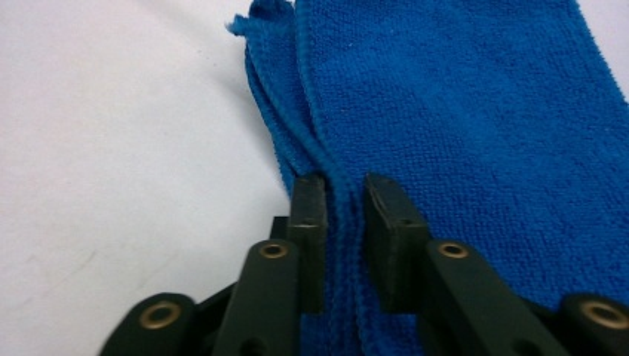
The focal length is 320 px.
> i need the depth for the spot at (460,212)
97 millimeters
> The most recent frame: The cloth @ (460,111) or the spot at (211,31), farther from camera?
the spot at (211,31)
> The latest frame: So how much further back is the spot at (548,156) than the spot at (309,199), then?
36 millimeters
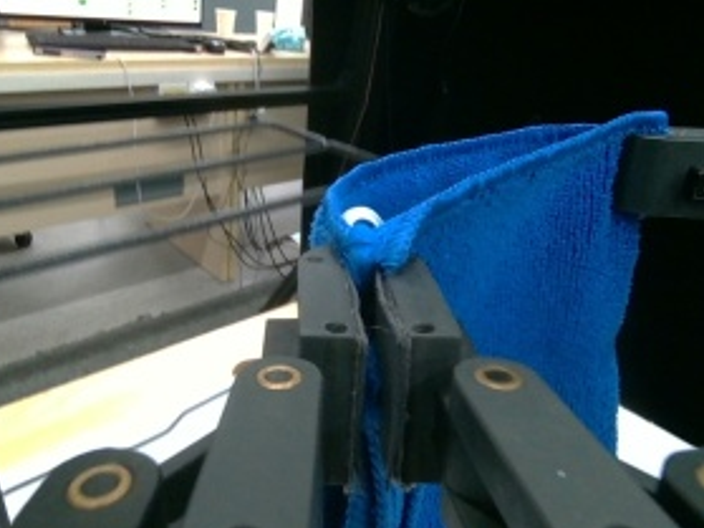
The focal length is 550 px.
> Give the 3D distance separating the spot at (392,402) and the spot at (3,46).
1571 millimeters
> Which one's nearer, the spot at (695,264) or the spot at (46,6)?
the spot at (695,264)
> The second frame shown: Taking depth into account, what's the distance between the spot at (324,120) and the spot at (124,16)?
705 millimeters
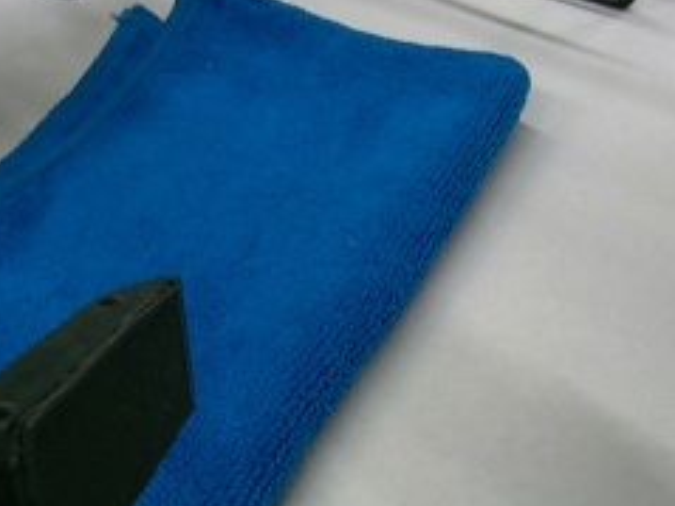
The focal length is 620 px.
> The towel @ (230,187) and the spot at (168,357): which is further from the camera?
the towel @ (230,187)
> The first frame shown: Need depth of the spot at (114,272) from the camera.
99 millimeters
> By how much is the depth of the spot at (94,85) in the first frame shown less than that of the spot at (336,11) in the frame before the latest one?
1232 millimeters
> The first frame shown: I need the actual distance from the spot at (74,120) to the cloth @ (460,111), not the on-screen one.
142 millimeters
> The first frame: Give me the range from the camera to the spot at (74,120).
118 millimeters
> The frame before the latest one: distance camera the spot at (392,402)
82 millimeters
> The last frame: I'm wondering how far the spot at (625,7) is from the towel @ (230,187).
156 millimeters
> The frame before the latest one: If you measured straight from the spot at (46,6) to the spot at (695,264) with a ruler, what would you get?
1701 millimeters
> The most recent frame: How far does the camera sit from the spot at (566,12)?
221 millimeters
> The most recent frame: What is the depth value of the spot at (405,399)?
149 millimeters
